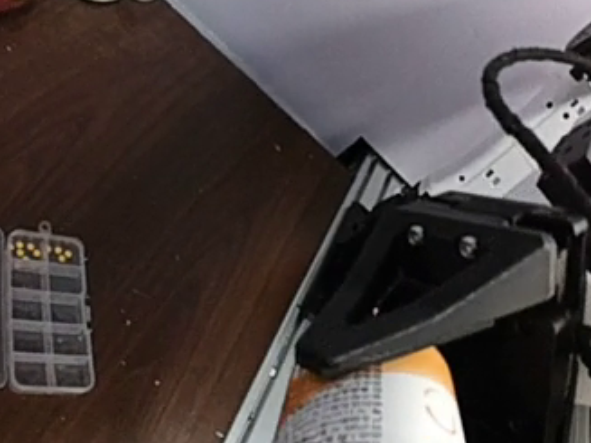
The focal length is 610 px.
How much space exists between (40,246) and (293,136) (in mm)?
384

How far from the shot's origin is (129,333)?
19.25 inches

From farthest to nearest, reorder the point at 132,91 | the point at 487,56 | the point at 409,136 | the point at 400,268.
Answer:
the point at 409,136
the point at 487,56
the point at 132,91
the point at 400,268

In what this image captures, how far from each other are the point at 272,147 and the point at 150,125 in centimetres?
16.2

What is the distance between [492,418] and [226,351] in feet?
1.197

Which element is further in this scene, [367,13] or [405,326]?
[367,13]

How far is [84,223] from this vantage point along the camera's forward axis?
0.515m

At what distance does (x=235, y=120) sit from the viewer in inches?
27.99

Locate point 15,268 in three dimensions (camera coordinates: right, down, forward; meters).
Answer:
(-0.217, 0.037, 0.439)

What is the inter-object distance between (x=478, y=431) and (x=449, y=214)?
82 mm

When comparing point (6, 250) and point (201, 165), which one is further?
point (201, 165)

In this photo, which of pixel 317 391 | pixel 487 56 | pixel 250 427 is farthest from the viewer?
pixel 487 56

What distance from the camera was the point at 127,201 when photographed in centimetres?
55.6

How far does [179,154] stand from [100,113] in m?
0.094

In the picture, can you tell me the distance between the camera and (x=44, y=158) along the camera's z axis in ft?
1.700

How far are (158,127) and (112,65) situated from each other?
8.8 cm

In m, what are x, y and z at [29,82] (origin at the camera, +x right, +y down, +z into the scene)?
(-0.260, -0.131, 0.546)

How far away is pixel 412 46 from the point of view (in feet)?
2.407

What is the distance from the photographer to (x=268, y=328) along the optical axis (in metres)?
0.583

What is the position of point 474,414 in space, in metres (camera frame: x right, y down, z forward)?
(0.064, 0.072, 0.210)

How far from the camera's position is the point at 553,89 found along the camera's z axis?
52.5 centimetres

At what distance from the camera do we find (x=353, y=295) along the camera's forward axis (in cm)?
17.8
